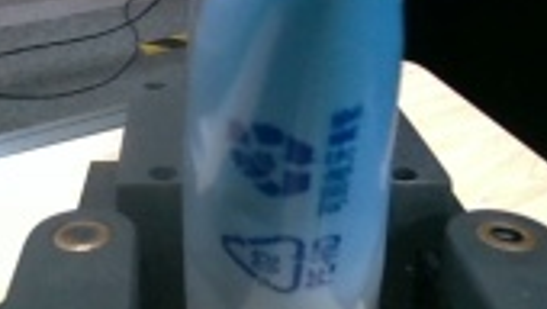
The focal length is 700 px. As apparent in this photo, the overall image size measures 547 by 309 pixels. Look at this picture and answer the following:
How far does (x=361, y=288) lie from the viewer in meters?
0.072

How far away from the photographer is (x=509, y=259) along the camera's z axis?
7.4 cm

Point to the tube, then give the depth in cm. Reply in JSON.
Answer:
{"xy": [294, 130], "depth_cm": 5.8}

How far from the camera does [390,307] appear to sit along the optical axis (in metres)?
0.088

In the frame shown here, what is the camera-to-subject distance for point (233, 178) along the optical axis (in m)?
0.062

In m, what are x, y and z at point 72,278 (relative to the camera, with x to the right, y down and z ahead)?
(-0.019, 0.012, 0.066)

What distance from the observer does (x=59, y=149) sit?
0.469m

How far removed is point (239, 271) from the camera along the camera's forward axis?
6.7cm

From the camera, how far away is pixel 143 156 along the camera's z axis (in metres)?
0.088

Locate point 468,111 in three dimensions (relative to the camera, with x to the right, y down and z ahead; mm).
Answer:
(178, -42, 674)

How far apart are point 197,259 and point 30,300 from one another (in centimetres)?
1.6

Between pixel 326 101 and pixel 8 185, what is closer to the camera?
pixel 326 101

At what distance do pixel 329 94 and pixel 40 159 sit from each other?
43.3 centimetres

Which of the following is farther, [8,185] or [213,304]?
[8,185]

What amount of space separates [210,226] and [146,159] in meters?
0.024

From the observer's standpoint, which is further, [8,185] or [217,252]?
[8,185]

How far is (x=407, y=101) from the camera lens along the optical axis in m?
0.656
